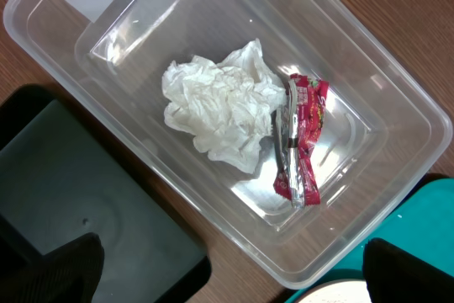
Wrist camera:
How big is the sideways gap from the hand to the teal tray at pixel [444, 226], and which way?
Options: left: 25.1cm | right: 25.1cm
right: 25.1cm
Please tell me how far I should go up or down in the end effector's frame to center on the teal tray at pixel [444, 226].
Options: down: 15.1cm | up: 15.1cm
down: 15.1cm
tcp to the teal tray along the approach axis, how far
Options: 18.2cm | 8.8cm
18.2cm
